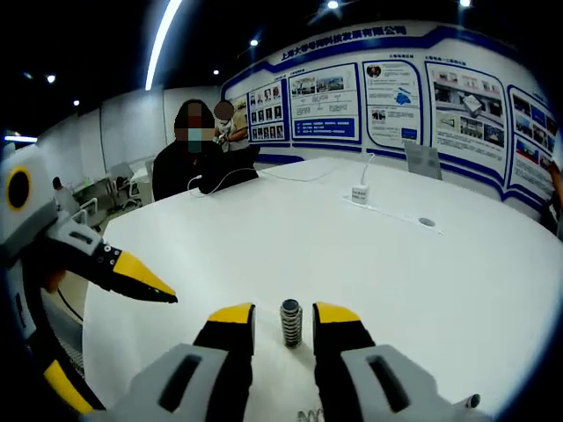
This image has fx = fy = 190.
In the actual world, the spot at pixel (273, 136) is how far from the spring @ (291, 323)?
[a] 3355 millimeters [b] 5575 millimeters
a

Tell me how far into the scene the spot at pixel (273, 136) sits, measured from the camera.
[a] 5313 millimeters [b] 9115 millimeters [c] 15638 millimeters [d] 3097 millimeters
d

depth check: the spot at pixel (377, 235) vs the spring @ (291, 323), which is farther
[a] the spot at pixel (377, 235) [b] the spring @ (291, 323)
a

